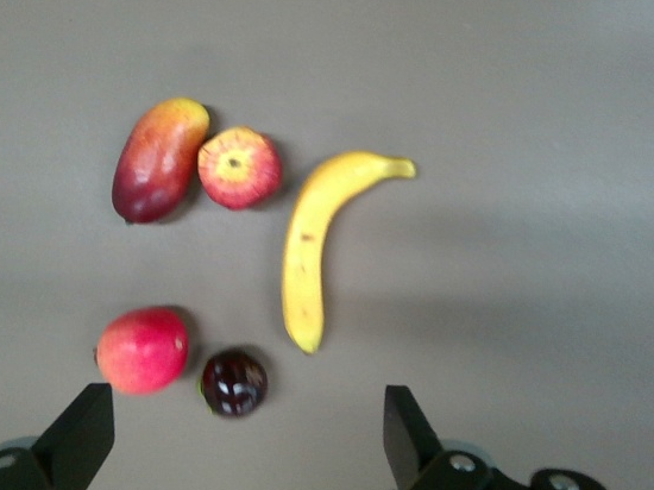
Imagine arms parked at each side of the frame. Which arm, right or left, would need to stretch more to reach the apple at column 143, row 349?
Options: right | left
Answer: right
If the apple at column 143, row 349 were pushed straight toward the banana at column 346, row 174, which way would it move from the camera's view, left or right?
Options: right | left
Answer: right
Going from the top of the image toward the bottom, which do you get to later: the banana at column 346, row 174 or the apple at column 143, row 349?
Options: the banana | the apple
Answer: the apple
